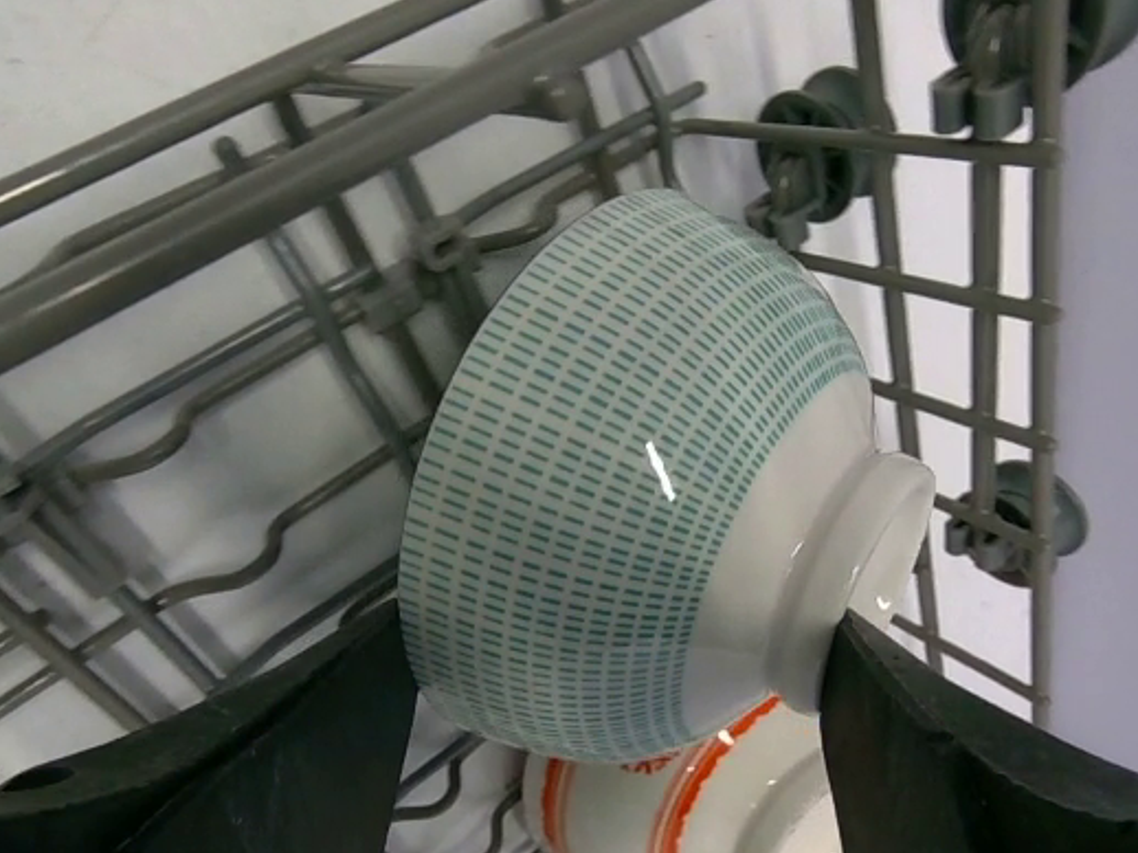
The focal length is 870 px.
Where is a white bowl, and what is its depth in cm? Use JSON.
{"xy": [655, 497], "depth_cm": 12.2}
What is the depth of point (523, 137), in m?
0.17
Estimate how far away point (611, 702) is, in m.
0.14
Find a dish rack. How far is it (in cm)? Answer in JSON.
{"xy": [69, 616], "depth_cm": 15.7}
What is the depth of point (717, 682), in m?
0.14
